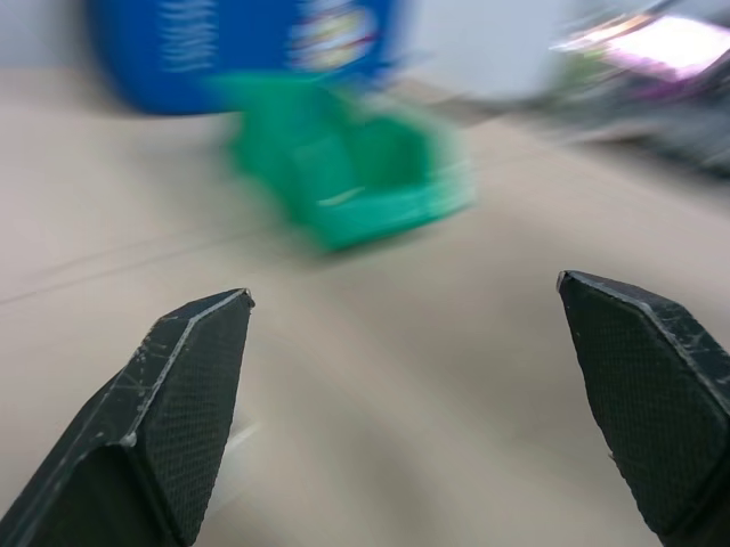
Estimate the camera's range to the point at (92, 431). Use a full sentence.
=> The point at (92, 431) is at a depth of 2.2 in.
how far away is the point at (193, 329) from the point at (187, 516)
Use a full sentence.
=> From the point at (187, 516) to the point at (193, 329) it is 1.1 in.
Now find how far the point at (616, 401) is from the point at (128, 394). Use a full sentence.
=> The distance of the point at (128, 394) from the point at (616, 401) is about 3.1 in.
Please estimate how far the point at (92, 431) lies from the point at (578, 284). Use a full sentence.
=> In the real scene, the point at (92, 431) and the point at (578, 284) are separated by 3.4 in, point to point.
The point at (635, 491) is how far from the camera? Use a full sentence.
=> The distance between the lens and the point at (635, 491) is 2.9 in.
